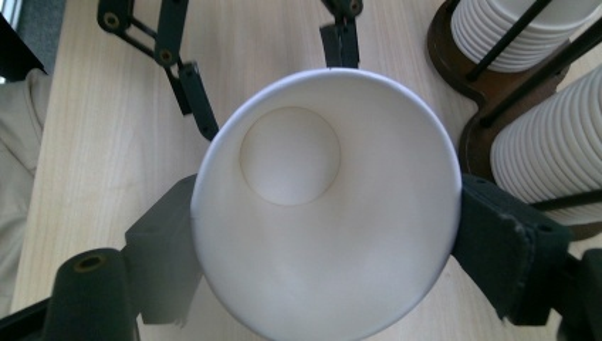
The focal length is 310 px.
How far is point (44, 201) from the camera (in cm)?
21.4
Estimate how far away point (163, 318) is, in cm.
6.8
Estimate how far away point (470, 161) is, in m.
0.211
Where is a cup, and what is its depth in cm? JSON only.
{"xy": [323, 206], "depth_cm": 15.2}
